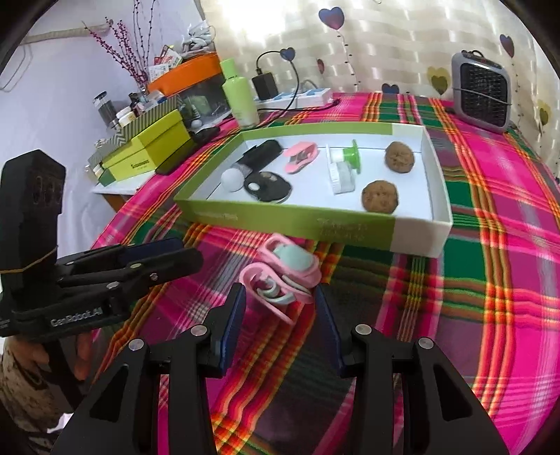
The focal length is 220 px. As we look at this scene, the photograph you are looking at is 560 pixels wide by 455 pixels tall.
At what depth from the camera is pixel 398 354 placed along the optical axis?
6.2 centimetres

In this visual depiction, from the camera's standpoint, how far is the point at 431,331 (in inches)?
3.65

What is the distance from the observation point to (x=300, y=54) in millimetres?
435

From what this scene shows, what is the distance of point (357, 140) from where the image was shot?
0.729ft

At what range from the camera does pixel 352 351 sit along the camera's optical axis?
7.0cm

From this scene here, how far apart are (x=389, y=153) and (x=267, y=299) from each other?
0.17 m

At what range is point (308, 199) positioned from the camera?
0.643ft

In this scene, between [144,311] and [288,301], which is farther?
[144,311]

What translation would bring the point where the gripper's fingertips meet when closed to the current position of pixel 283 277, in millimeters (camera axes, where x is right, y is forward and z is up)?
(2, 3, 10)

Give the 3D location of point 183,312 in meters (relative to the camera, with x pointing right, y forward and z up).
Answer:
(-0.077, 0.154, -0.062)

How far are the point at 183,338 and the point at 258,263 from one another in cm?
7.7

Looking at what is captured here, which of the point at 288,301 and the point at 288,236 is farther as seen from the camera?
the point at 288,236

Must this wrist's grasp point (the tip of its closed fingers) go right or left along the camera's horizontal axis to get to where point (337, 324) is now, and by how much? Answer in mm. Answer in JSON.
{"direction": "right", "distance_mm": 23}

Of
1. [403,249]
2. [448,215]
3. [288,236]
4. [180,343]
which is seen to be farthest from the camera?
[288,236]

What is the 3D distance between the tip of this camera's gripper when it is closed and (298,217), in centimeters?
5.4

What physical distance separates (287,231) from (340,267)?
1.96 inches

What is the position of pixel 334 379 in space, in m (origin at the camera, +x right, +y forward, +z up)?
(0.031, 0.096, -0.079)

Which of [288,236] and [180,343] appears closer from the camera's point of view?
[180,343]

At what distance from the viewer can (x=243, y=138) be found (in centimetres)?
28.6

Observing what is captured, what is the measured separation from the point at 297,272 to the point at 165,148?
1.585 feet

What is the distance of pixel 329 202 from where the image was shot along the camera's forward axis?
0.606 feet

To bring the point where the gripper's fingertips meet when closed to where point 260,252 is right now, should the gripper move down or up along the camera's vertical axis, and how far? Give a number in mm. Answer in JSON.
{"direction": "up", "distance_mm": 24}

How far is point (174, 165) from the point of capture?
0.36m

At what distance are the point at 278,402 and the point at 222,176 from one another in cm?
21.8

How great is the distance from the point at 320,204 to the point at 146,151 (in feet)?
1.40

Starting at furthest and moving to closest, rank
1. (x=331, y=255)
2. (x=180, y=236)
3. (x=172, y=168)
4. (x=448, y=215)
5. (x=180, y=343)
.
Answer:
(x=172, y=168) > (x=180, y=236) > (x=331, y=255) > (x=448, y=215) > (x=180, y=343)

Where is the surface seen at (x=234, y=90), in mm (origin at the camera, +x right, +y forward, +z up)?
(-83, 336, 274)
